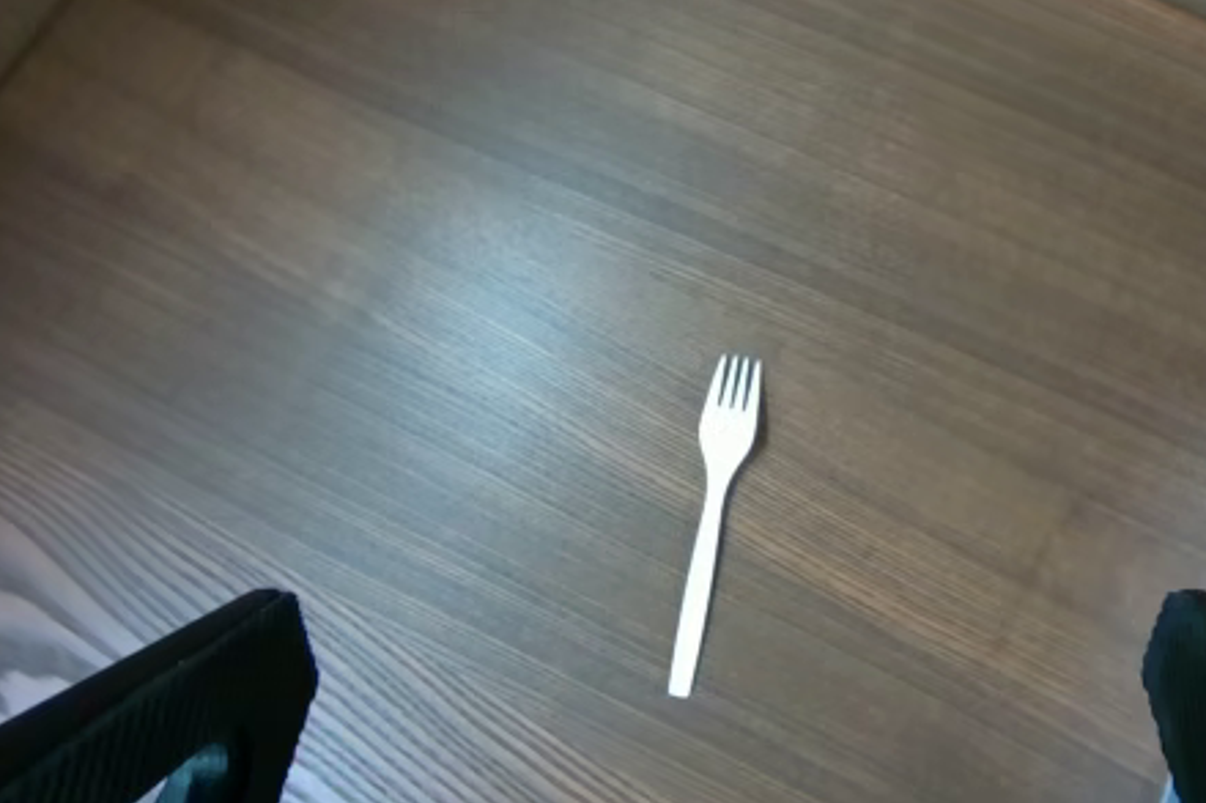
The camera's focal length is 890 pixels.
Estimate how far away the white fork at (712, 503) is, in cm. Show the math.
Real size ≈ 16.9 cm
Edges: (674, 695), (742, 356)
Size in pixels = √((742 − 674)² + (695 − 356)²) = 346 px
Depth = focal length × real size / size in pixels = 890 × 16.9 / 346 = 43.5 cm
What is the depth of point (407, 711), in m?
0.428
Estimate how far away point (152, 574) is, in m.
0.445
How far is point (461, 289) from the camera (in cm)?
47.9
